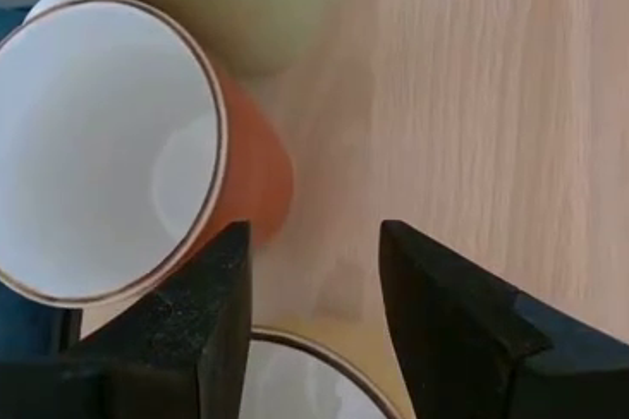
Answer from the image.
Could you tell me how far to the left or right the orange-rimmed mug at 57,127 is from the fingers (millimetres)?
left 74
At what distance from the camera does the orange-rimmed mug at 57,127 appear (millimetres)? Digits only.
166
